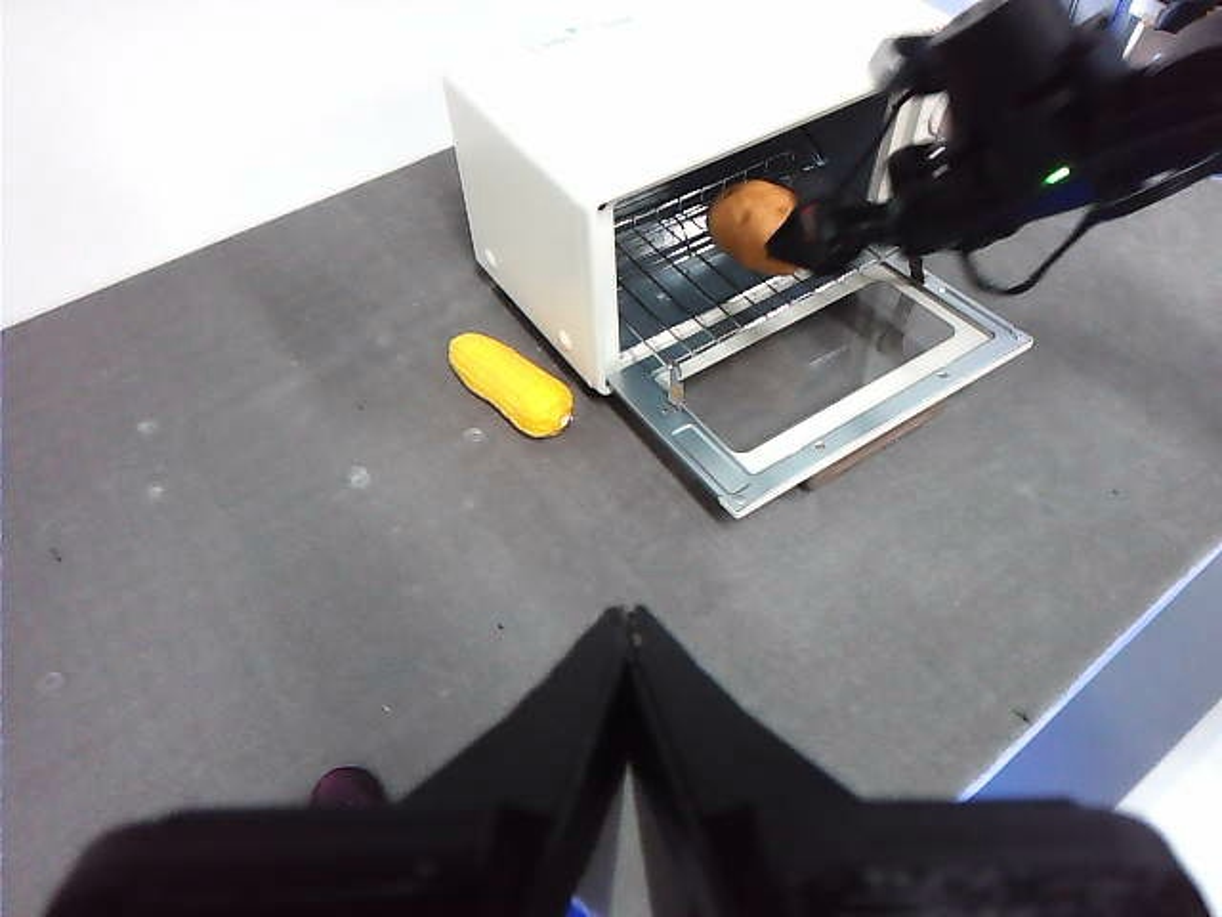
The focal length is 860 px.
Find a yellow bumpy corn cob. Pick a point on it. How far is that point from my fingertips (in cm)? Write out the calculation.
Where the fingertips would meet: at (632, 668), depth ≈ 12.3 cm
Yellow bumpy corn cob: at (531, 400), depth ≈ 64.4 cm
Forward = object depth - fingertip depth = 64.4 - 12.3 = 52.1 cm
Right of the fingertips ≈ -7.1 cm
Down from the fingertips ≈ -7.4 cm
Total distance = √(forward² + right² + down²) = √(52.1² + (-7.1)² + (-7.4)²) = 53.1 cm
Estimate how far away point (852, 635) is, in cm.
56.1
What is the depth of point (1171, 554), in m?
0.595
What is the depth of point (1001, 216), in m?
0.478
